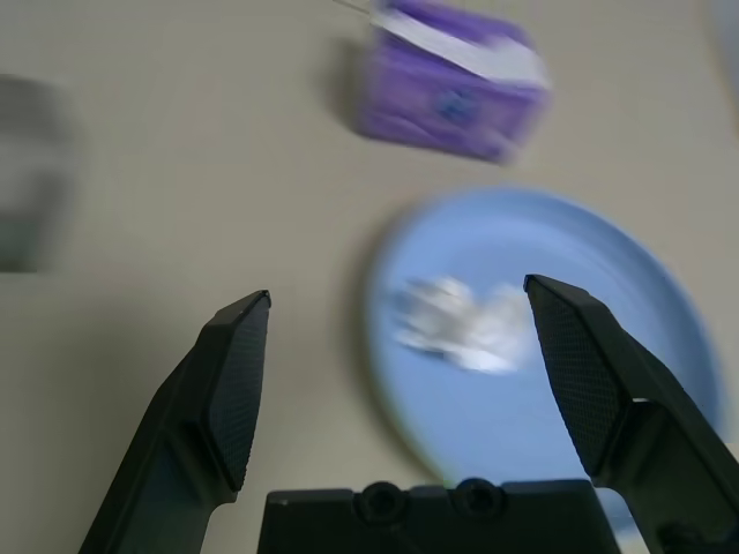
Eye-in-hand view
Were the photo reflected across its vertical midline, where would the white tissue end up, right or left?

Left.

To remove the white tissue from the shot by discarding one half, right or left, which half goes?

Right.

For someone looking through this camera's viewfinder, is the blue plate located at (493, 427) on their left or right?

Right.

